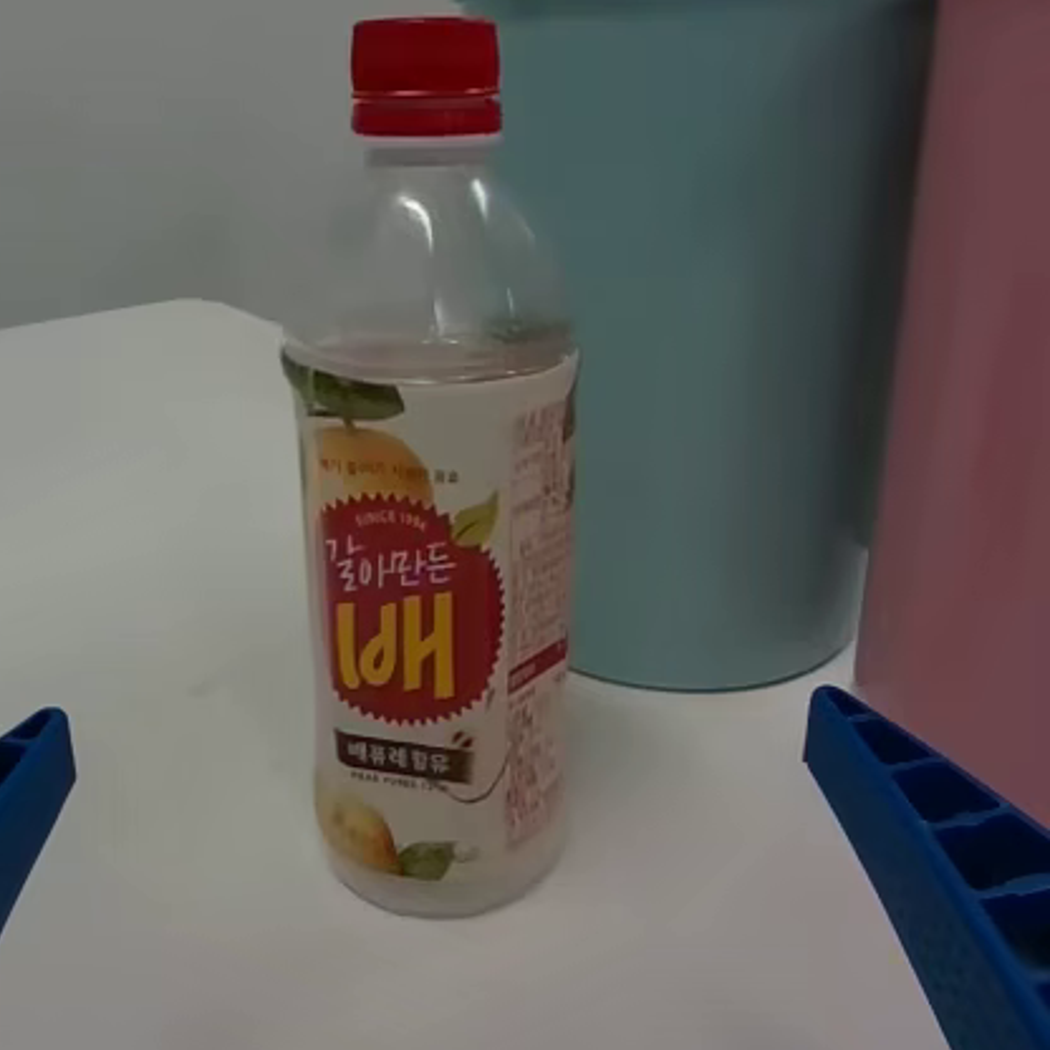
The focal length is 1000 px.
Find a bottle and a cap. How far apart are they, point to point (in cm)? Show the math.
Bottle: pixel (432, 384), depth ≈ 19.6 cm
Cap: pixel (395, 76), depth ≈ 19.4 cm
Gap across the image ≈ 6.1 cm
Depth gap = 19.6 - 19.4 = 0.2 cm
Distance = √(gap across the image² + depth gap²) = √(6.1² + 0.2²) = 6.1 cm
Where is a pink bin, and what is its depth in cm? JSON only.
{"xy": [955, 627], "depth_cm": 23.0}
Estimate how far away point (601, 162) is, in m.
0.276
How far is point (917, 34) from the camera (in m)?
0.264
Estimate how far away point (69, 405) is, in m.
0.631
